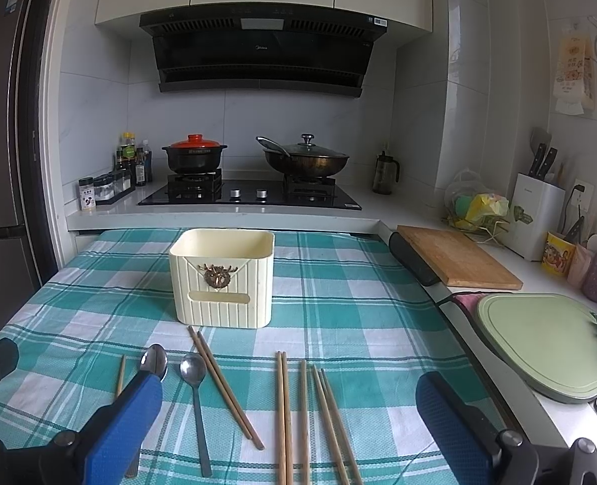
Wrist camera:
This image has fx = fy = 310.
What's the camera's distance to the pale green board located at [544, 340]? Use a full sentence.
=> The estimated depth of the pale green board located at [544, 340] from the camera is 36.1 centimeters.
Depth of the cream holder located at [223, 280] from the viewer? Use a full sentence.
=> The cream holder located at [223, 280] is at a depth of 44.6 centimeters.
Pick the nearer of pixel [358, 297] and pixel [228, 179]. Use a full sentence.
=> Between pixel [358, 297] and pixel [228, 179], the lens is nearest to pixel [358, 297].
